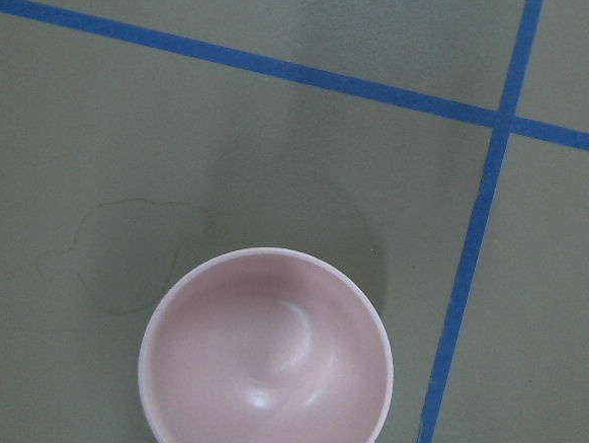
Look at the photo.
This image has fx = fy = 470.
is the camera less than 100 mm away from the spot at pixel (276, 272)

No.

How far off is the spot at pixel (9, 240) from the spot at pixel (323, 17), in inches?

Approximately 9.0 in.

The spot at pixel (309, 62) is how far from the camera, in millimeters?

Roughly 274 mm.

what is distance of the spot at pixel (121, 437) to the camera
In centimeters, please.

28.9 cm or so.

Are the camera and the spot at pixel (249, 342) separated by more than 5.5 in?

Yes.

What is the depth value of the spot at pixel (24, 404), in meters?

I'd say 0.290 m.

